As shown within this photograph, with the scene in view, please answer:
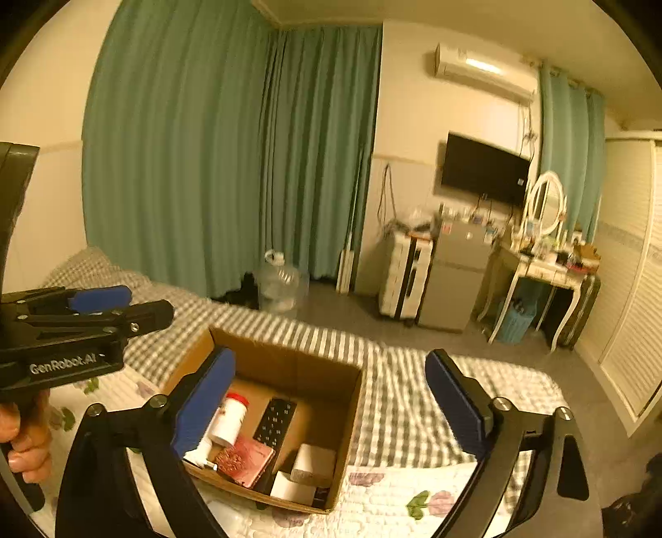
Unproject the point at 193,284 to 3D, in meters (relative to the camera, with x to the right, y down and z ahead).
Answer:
(-0.850, 0.041, 1.423)

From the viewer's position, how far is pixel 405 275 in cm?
158.8

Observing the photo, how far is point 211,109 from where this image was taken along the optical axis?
3.843 feet

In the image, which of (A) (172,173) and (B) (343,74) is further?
(B) (343,74)

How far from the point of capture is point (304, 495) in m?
0.21

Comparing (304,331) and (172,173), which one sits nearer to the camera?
(304,331)

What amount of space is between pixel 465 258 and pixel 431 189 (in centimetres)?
59.6

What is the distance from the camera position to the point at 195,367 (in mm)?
276

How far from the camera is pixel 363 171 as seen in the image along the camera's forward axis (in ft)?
6.02

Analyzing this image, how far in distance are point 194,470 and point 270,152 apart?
84.70 inches

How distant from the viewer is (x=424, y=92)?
1466mm

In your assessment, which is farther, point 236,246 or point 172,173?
point 236,246

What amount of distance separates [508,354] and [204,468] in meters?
1.89

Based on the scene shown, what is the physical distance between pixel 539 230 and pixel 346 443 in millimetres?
2089

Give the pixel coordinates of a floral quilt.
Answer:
(392, 495)

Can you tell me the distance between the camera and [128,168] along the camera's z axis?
0.80 metres

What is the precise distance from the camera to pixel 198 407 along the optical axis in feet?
0.25

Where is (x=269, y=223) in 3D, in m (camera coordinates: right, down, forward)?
(-0.531, -0.471, 2.138)
